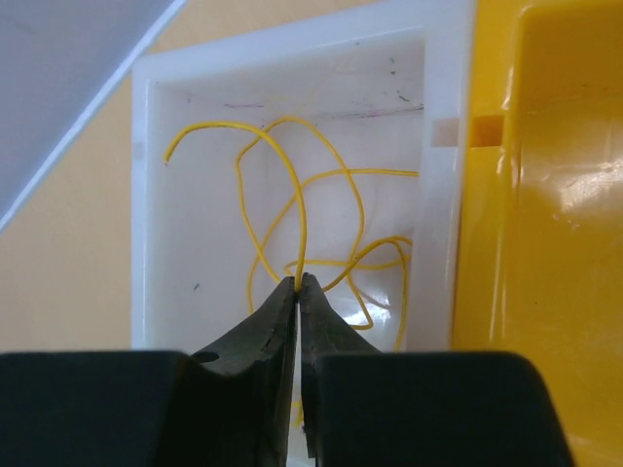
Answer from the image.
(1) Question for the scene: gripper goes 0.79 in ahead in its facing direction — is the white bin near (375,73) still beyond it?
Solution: Yes.
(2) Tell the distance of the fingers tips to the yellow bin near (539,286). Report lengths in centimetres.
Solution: The yellow bin near (539,286) is 9.7 cm away.
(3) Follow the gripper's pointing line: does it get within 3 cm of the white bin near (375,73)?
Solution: No.
